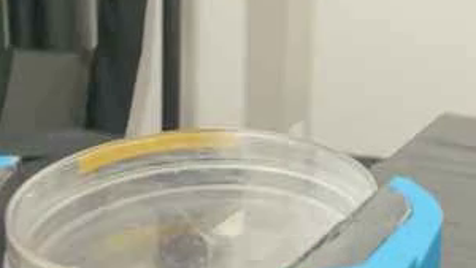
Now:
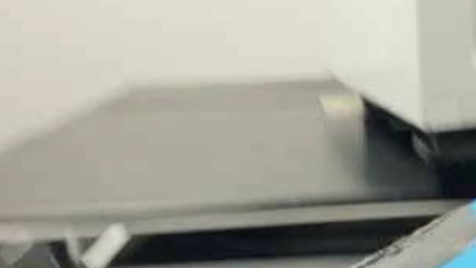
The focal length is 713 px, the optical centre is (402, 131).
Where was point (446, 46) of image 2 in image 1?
out of view
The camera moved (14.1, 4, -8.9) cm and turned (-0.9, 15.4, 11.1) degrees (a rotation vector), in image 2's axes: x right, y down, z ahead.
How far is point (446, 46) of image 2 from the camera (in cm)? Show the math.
Match in image 1: out of view, so can't triangulate
Depth by eye: about 36.7 cm
